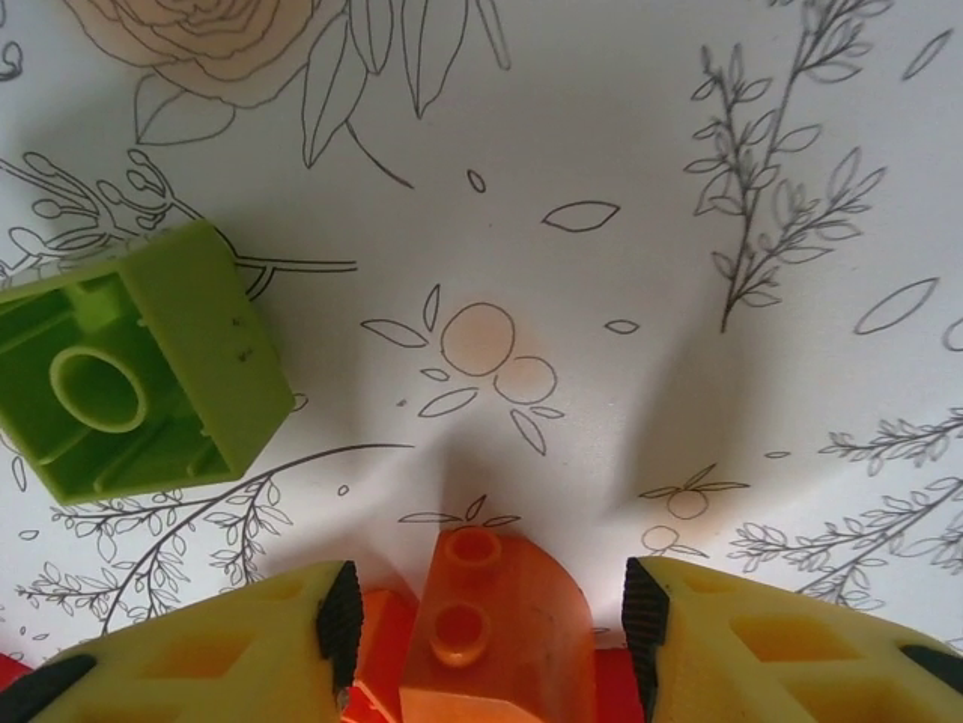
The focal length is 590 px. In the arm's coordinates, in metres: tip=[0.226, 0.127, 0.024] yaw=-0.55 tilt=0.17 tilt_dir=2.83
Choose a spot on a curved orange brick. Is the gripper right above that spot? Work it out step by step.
Curved orange brick: pixel (497, 634)
Where the gripper would land: (493, 585)
Error right in the image ~ 0.001 m
Error up in the image ~ -0.005 m
Image right, in the arm's axes = (cos(yaw), sin(yaw)) = (cos(-0.55), sin(-0.55)) = (0.853, -0.523)
Image up, in the arm's axes = (-sin(yaw), cos(yaw)) = (0.523, 0.853)
Move = error right * image right + error up * image up = 0.001 * (0.853, -0.523) + (-0.005) * (0.523, 0.853) = (-0.002, -0.005) m
Target = tip + move = (0.226, 0.127) + (-0.002, -0.005) = (0.224, 0.122) m
Length of the move = sqrt((-0.002)**2 + (-0.005)**2) = 0.005 m
Lined up (within 0.02 m)? 0.005 < 0.02, so yes
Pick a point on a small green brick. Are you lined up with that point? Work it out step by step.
Small green brick: pixel (137, 363)
Where the gripper would land: (493, 585)
Error right in the image ~ -0.045 m
Error up in the image ~ 0.041 m
Image right, in the arm's axes = (cos(yaw), sin(yaw)) = (cos(-0.55), sin(-0.55)) = (0.853, -0.523)
Image up, in the arm's axes = (-sin(yaw), cos(yaw)) = (0.523, 0.853)
Move = error right * image right + error up * image up = -0.045 * (0.853, -0.523) + 0.041 * (0.523, 0.853) = (-0.017, 0.059) m
Target = tip + move = (0.226, 0.127) + (-0.017, 0.059) = (0.209, 0.186) m
Length of the move = sqrt((-0.017)**2 + 0.059**2) = 0.061 m
Lined up (within 0.02 m)? 0.061 >= 0.02, so no
